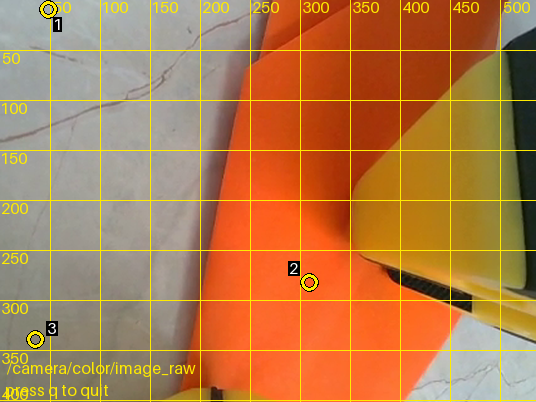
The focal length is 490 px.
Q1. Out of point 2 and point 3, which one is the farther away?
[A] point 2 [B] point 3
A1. [A] point 2

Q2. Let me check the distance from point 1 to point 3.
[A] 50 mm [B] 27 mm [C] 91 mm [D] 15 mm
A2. [A] 50 mm

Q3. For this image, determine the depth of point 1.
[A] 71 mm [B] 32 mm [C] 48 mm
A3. [A] 71 mm

